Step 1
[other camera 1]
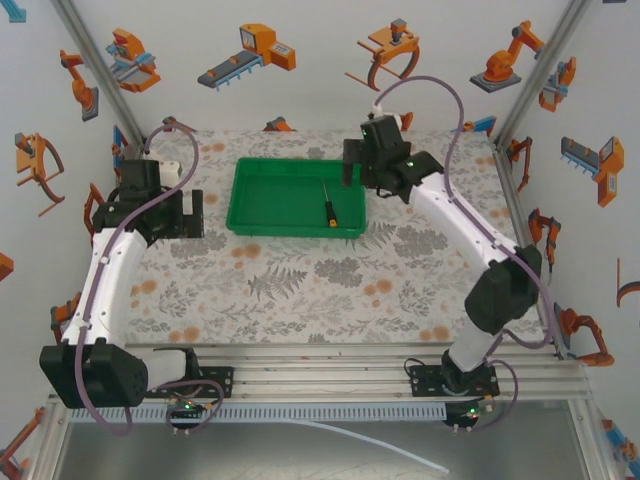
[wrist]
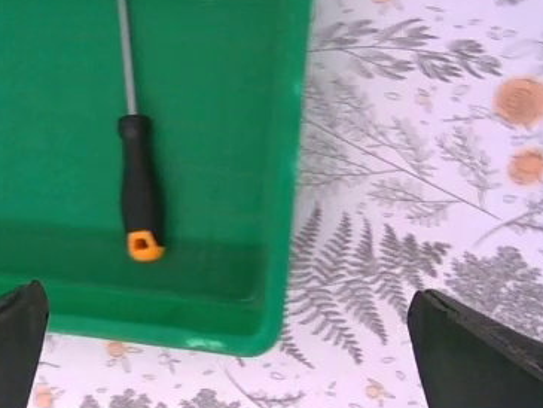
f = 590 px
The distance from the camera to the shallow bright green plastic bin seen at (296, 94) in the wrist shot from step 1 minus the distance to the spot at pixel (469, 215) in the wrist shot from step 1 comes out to -5.6 cm.
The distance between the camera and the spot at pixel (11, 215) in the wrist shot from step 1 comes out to 36.8 cm.
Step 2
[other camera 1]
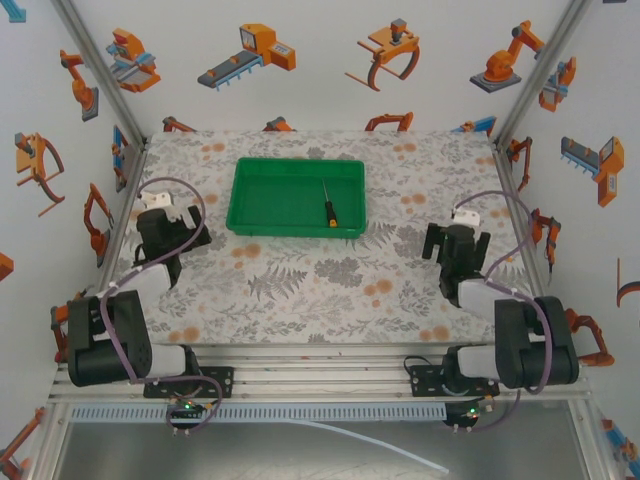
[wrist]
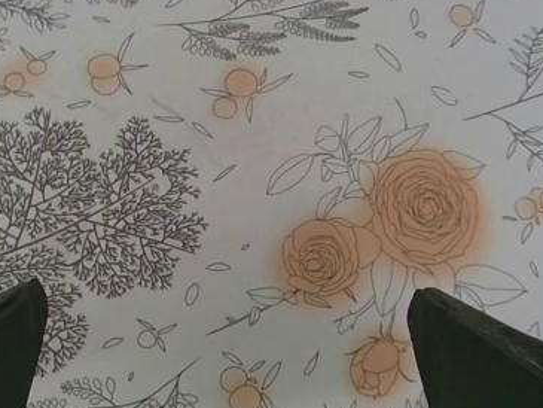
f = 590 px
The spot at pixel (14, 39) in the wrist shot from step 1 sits 36.9 cm from the camera.
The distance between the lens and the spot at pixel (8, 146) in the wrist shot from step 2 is 18.8 cm.
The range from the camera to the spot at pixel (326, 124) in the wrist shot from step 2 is 20.9 cm.
